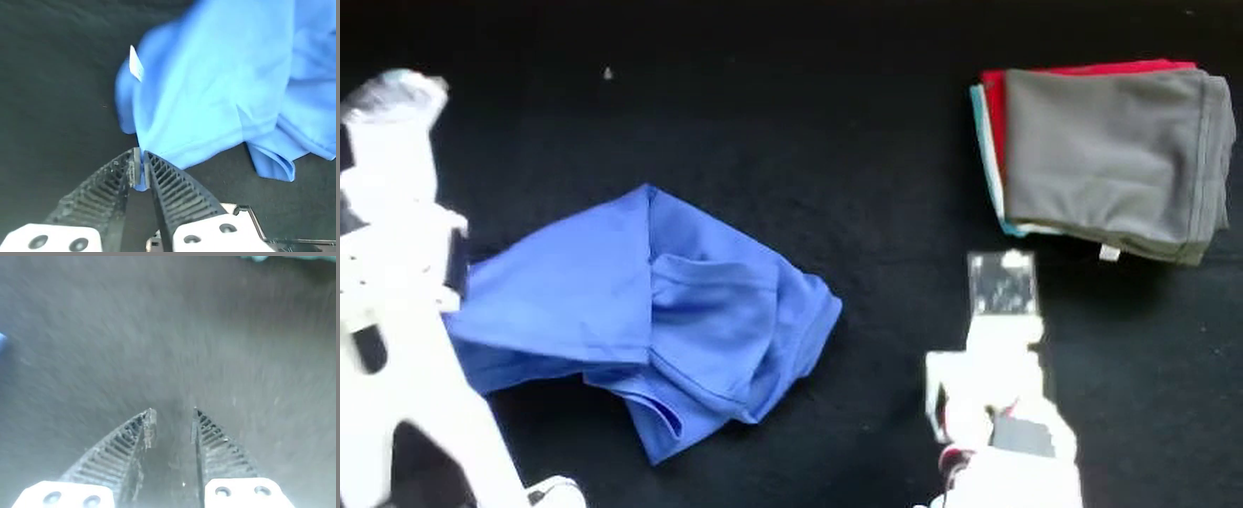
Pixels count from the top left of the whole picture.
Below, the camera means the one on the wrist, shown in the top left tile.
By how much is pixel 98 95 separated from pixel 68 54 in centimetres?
4.8

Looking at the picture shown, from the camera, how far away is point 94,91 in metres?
0.245

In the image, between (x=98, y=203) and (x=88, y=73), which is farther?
(x=88, y=73)

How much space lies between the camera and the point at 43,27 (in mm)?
231

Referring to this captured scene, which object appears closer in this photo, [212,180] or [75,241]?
[75,241]

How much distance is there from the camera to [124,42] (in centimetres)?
23.0

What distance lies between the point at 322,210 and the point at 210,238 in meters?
0.241

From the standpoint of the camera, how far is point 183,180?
0.351 ft

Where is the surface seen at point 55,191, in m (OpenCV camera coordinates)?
(-0.123, 0.080, 0.278)

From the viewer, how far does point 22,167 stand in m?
0.274

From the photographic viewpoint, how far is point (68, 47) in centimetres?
23.5

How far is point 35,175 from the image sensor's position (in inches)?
10.84

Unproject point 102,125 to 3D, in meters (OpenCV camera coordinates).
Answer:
(-0.064, 0.002, 0.254)

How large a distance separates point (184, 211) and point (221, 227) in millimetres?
15

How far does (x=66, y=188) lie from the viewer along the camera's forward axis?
0.276 metres

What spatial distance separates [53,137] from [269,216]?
0.253 metres
